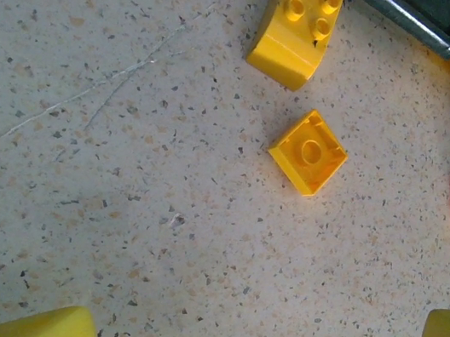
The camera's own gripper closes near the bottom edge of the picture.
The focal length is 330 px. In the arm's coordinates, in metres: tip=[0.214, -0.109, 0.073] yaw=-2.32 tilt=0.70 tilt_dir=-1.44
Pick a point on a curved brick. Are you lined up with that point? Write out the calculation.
Curved brick: at (296, 38)
Spot straight below the gripper: (191, 285)
Gap right in the picture ≈ 0.042 m
Gap up in the picture ≈ 0.116 m
Picture right, in the arm's axes = (cos(yaw), sin(yaw)) = (cos(-2.32), sin(-2.32)) = (-0.681, -0.732)
Picture up, in the arm's axes = (-sin(yaw), cos(yaw)) = (0.732, -0.681)
Move = gap right · picture right + gap up · picture up = 0.042 · (-0.681, -0.732) + 0.116 · (0.732, -0.681) = (0.056, -0.110) m
Goal = tip + move = (0.214, -0.109) + (0.056, -0.110) = (0.270, -0.219) m
Distance to move = √(0.056² + (-0.110)²) = 0.123 m
Lined up (within 0.02 m)? 0.123 ≥ 0.02, so no
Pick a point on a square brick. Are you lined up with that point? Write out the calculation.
Square brick: at (308, 152)
Spot straight below the gripper: (191, 285)
Gap right in the picture ≈ 0.055 m
Gap up in the picture ≈ 0.063 m
Picture right, in the arm's axes = (cos(yaw), sin(yaw)) = (cos(-2.32), sin(-2.32)) = (-0.681, -0.732)
Picture up, in the arm's axes = (-sin(yaw), cos(yaw)) = (0.732, -0.681)
Move = gap right · picture right + gap up · picture up = 0.055 · (-0.681, -0.732) + 0.063 · (0.732, -0.681) = (0.009, -0.083) m
Goal = tip + move = (0.214, -0.109) + (0.009, -0.083) = (0.223, -0.192) m
Distance to move = √(0.009² + (-0.083)²) = 0.083 m
Lined up (within 0.02 m)? 0.083 ≥ 0.02, so no
